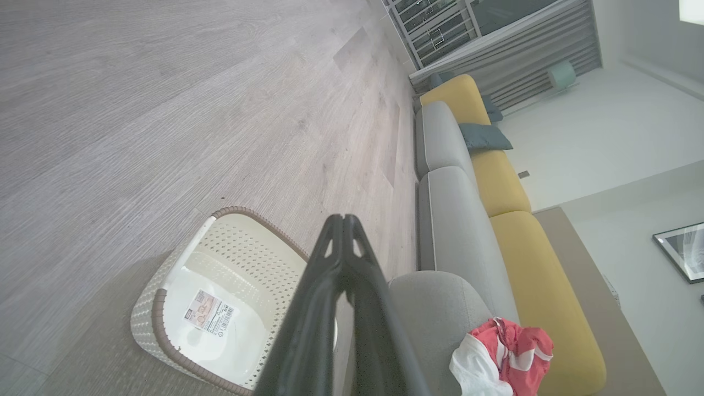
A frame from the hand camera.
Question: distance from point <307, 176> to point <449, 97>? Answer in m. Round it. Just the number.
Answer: 2.6

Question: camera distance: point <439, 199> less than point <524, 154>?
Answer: Yes.

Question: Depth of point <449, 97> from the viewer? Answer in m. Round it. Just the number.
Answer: 3.0

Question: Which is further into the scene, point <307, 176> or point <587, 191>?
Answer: point <587, 191>

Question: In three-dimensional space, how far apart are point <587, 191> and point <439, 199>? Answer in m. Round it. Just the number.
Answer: 1.6

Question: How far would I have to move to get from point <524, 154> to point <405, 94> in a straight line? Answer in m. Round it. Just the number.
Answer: 1.5

